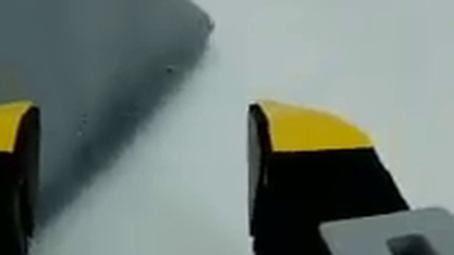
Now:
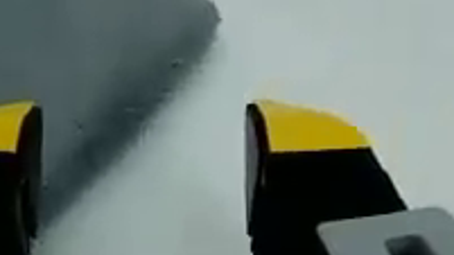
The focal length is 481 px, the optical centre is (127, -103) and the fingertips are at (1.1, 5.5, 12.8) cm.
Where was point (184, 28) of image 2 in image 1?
[179, 38]
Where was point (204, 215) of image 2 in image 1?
[198, 217]
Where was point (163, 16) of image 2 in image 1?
[160, 26]
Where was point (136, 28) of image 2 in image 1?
[133, 35]
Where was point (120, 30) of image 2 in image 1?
[118, 38]
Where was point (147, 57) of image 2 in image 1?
[144, 62]
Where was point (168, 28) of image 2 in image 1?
[164, 36]
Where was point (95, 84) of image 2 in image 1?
[94, 88]
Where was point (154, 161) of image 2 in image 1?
[149, 163]
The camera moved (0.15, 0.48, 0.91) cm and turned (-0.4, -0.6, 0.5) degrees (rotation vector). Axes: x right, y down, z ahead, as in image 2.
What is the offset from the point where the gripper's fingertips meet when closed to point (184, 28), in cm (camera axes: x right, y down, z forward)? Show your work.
Match in image 1: (179, 38)
Lens distortion: small
Corrected for the turn = (179, 38) rotated by (0.4, 0.6, -0.5) degrees = (185, 34)
Disparity in y = 34 - 28 = 6 px, too small to triangulate
Estimated depth ≈ 20.3 cm
Right of the camera ≈ 2.5 cm
Down from the camera ≈ 5.7 cm
Offset = (right, down, depth) - fingertips = (2.5, 5.7, 20.3) - (1.1, 5.5, 12.8) = (1.4, 0.2, 7.5) cm
Between the fingers? no
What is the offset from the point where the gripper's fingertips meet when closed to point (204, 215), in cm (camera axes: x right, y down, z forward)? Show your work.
Match in image 1: (198, 217)
Lens distortion: too large to triangulate
Estimated depth ≈ 15.0 cm
Right of the camera ≈ 2.9 cm
Down from the camera ≈ 12.0 cm
Offset = (right, down, depth) - fingertips = (2.9, 12.0, 15.0) - (1.1, 5.5, 12.8) = (1.8, 6.5, 2.2) cm
Between the fingers? no
